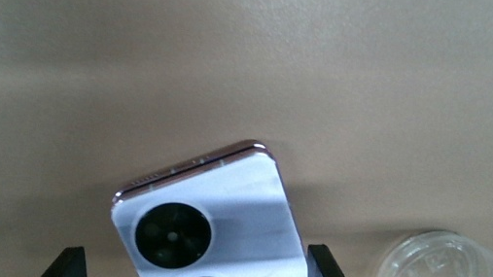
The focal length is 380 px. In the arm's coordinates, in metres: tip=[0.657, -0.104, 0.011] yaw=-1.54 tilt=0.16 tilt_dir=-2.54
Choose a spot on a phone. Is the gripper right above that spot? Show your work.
Phone: pixel (229, 221)
Where the gripper would land: (197, 246)
Gap right in the image ≈ 0.015 m
Gap up in the image ≈ 0.012 m
Image right, in the arm's axes = (cos(yaw), sin(yaw)) = (cos(-1.54), sin(-1.54)) = (0.031, -1.000)
Image up, in the arm's axes = (-sin(yaw), cos(yaw)) = (1.000, 0.031)
Move = gap right × image right + gap up × image up = 0.015 × (0.031, -1.000) + 0.012 × (1.000, 0.031) = (0.012, -0.015) m
New position = tip + move = (0.657, -0.104) + (0.012, -0.015) = (0.669, -0.119) m
Distance to move = √(0.012² + (-0.015)²) = 0.019 m
Lined up (within 0.02 m)? 0.019 < 0.02, so yes
